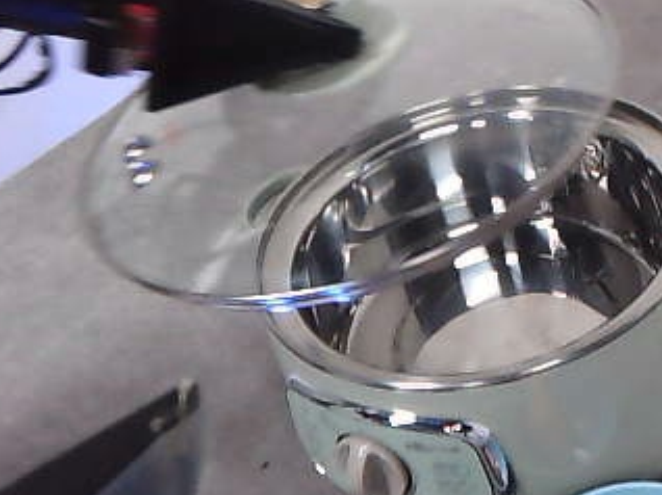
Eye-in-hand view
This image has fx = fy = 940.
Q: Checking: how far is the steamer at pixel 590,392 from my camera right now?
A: 39.5 cm
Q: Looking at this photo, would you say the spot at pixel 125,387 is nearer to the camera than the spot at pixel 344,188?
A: No
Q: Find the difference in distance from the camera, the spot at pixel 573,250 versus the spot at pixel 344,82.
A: 11.7 cm
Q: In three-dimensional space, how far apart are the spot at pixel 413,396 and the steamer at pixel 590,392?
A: 7.6 cm
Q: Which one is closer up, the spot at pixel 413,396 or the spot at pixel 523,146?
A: The spot at pixel 413,396
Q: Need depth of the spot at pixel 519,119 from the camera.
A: 48.9 cm
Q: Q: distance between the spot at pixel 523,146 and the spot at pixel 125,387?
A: 32.6 cm
